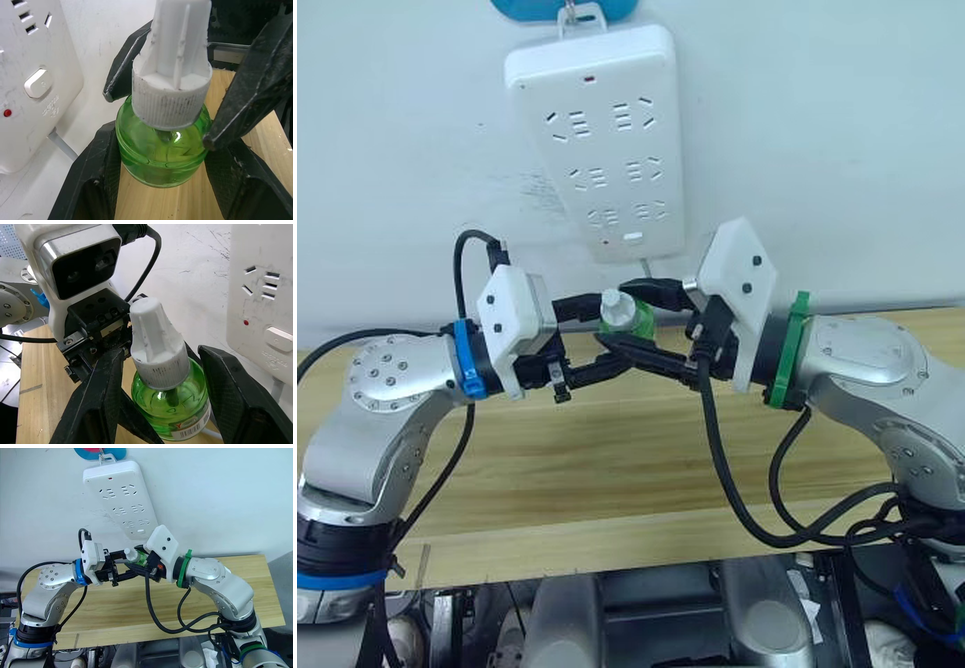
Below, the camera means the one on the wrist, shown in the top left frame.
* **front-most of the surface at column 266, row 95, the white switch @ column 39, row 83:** The surface at column 266, row 95
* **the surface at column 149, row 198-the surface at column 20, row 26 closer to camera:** The surface at column 20, row 26
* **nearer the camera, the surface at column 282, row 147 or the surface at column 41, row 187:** The surface at column 41, row 187
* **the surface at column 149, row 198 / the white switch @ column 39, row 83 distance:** 0.242m
